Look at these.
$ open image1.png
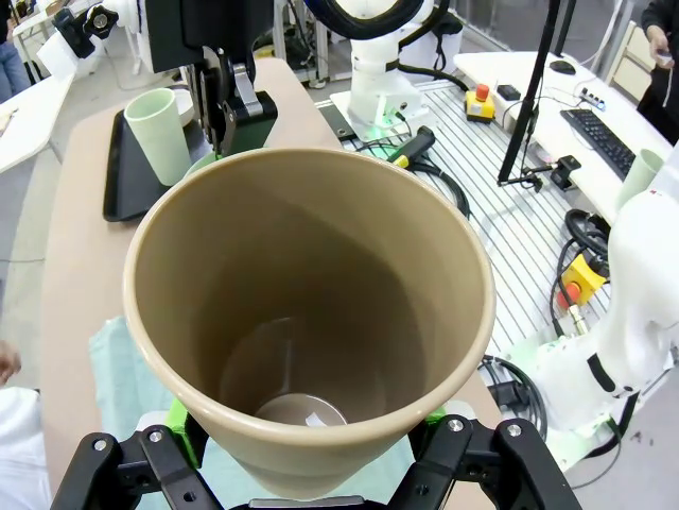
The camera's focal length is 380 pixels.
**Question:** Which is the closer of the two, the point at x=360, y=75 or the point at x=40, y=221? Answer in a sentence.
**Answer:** That would be the point at x=360, y=75.

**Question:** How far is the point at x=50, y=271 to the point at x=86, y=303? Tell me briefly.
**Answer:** Around 13 cm, point to point.

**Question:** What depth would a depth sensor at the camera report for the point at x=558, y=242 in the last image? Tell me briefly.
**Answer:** 74 cm or so.

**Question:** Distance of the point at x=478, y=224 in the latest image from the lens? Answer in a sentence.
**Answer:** The depth is 77 cm.

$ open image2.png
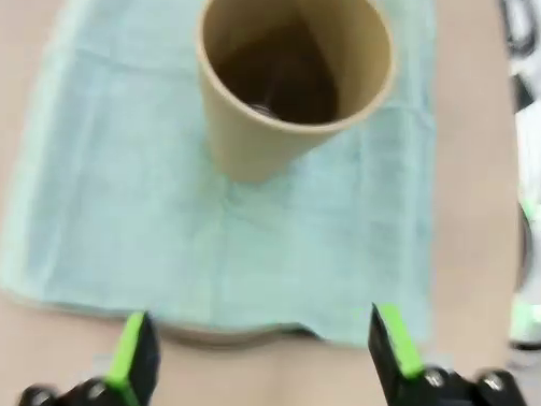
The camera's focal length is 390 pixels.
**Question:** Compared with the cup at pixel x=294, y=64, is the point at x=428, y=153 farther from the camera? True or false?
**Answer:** true

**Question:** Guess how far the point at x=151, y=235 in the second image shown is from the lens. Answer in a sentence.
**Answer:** That's 29 cm.

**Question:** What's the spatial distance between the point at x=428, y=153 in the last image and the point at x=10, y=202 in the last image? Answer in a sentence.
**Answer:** I'd say 37 cm.

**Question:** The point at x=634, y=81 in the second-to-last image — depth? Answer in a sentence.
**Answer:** That's 179 cm.

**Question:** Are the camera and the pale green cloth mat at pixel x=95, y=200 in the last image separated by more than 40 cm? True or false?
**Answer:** false

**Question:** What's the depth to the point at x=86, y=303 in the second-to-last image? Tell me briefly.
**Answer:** Around 52 cm.

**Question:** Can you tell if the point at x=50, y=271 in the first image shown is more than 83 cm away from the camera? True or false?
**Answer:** false

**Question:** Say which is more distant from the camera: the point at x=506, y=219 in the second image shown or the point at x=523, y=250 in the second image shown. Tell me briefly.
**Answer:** Farther: the point at x=523, y=250 in the second image shown

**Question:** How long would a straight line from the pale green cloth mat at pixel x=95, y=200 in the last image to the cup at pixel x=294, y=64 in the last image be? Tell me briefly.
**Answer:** 18 cm

